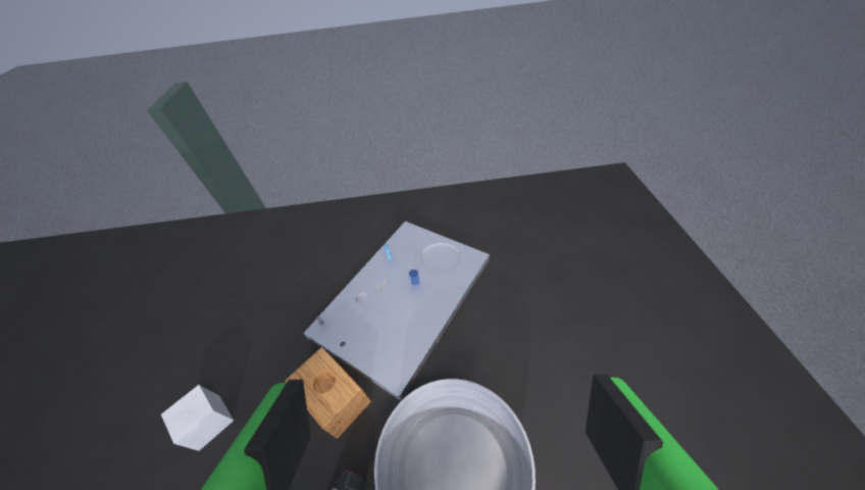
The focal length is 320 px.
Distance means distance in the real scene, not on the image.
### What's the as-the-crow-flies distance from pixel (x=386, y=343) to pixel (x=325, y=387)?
~3 inches

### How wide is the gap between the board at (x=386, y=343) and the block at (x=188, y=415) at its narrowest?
~4 inches

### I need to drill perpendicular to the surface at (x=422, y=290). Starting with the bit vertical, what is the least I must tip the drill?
~0°

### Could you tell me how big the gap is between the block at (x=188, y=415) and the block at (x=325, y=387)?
~3 inches

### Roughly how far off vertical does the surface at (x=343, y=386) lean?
~90°

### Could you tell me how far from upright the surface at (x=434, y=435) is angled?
~90°

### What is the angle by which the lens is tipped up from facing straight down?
~42°

